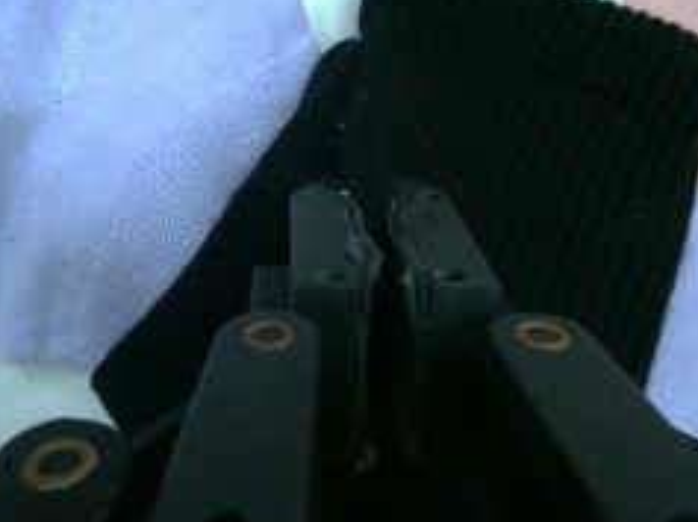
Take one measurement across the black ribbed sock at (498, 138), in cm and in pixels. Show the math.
True size: about 5.6 cm
Edges: (361, 82), (688, 217)
Size in the image = sqrt((688 - 361)^2 + (217 - 82)^2) = 354 px
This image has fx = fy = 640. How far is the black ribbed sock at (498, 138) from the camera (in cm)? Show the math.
Depth = focal length * true size / size in the image = 640 * 5.6 / 354 = 10.1 cm
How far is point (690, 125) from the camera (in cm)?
10.5
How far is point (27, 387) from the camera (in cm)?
11.8
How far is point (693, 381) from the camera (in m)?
0.108
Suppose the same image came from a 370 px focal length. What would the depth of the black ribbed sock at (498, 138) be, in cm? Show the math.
Depth = focal length * true size / size in the image = 370 * 5.6 / 354 = 5.9 cm
